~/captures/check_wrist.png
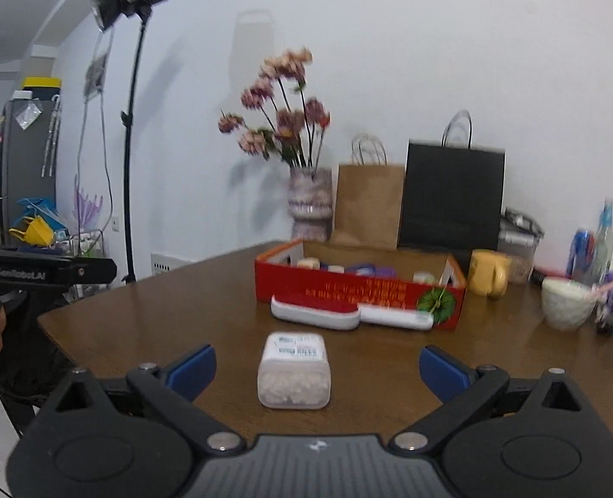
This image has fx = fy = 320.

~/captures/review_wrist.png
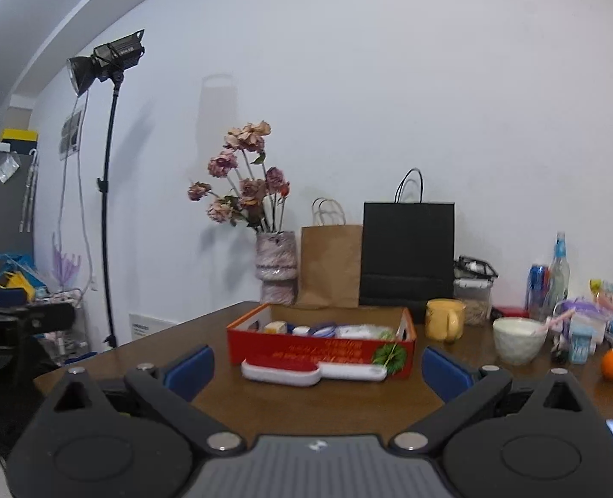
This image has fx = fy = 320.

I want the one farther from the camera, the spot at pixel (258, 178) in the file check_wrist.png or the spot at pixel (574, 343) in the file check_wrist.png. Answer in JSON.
{"result": "spot at pixel (258, 178) in the file check_wrist.png"}
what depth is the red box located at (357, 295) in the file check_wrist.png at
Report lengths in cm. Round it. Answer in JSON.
{"result_cm": 46}
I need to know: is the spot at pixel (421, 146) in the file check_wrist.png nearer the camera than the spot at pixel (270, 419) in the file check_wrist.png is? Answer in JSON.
{"result": false}
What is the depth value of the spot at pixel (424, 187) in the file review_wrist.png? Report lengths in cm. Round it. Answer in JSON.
{"result_cm": 89}
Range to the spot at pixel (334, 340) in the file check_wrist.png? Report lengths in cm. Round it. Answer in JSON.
{"result_cm": 40}
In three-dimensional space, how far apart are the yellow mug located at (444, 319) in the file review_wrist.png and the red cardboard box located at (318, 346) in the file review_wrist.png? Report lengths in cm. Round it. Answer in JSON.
{"result_cm": 32}
